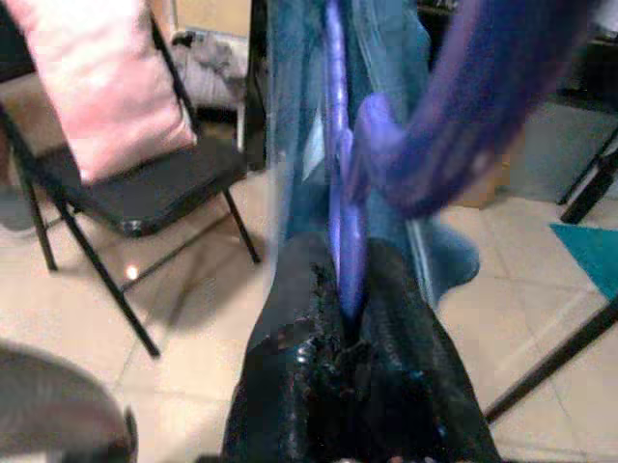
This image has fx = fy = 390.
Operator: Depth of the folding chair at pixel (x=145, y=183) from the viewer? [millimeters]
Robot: 829 mm
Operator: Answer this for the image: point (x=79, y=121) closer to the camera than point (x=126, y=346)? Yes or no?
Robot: Yes
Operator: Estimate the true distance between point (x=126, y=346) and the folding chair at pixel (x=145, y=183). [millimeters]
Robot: 426 mm
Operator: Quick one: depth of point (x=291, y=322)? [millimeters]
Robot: 61 mm
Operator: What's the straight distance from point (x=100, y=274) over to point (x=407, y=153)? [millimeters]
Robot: 931 mm
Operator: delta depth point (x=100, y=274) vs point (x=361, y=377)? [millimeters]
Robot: 794 mm
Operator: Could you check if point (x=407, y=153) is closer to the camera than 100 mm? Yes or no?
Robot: Yes
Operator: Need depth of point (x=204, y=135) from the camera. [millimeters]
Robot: 976 mm
